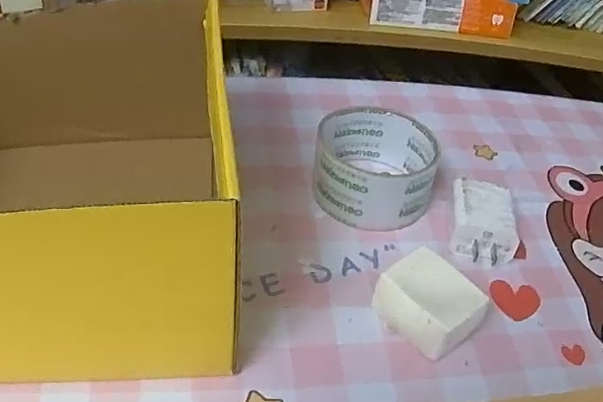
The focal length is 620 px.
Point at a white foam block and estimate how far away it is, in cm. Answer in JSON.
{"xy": [426, 297], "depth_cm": 31.6}
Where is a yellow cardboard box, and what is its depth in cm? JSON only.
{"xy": [62, 249], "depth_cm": 23.7}
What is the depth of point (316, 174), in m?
0.398
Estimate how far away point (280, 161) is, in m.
0.439
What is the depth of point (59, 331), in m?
0.275
